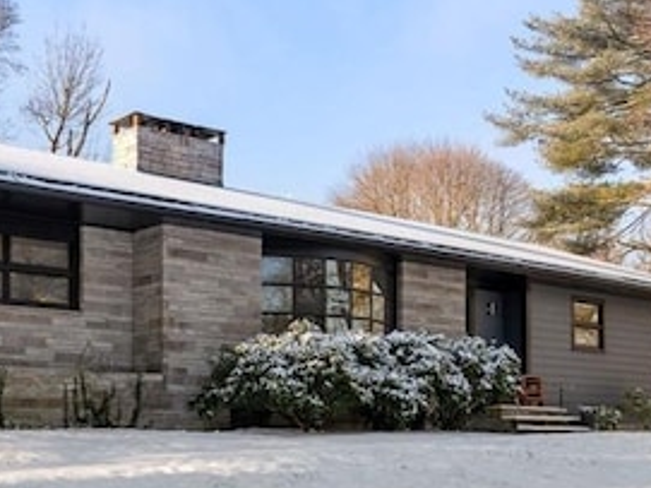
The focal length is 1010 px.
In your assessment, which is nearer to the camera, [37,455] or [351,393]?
[37,455]

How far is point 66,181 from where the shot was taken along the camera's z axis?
11299mm

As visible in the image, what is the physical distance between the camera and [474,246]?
17142 mm

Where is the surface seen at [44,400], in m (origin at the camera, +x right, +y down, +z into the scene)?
(-3.15, 1.75, 10.93)

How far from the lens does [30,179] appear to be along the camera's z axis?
1078 centimetres

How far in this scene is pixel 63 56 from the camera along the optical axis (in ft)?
96.4

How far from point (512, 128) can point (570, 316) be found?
543 inches

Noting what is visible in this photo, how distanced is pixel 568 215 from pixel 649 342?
9142 mm

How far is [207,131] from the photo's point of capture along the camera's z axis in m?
17.5

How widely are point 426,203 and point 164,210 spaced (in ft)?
73.3

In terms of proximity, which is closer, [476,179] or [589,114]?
[589,114]

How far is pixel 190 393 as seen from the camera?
12.1m

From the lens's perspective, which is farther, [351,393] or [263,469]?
[351,393]

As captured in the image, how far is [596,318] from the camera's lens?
1856cm

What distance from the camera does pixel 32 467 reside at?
7224 millimetres

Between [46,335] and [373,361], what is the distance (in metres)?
3.98

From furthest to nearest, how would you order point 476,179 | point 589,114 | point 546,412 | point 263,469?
1. point 476,179
2. point 589,114
3. point 546,412
4. point 263,469

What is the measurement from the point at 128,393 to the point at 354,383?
265cm

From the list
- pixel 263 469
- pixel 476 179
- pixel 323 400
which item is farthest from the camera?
pixel 476 179

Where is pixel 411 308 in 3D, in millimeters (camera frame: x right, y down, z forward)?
(1235, 960, 15007)

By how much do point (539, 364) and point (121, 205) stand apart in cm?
841

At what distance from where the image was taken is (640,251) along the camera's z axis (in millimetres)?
28184

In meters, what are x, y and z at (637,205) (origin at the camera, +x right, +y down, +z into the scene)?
(7.83, -0.92, 27.15)
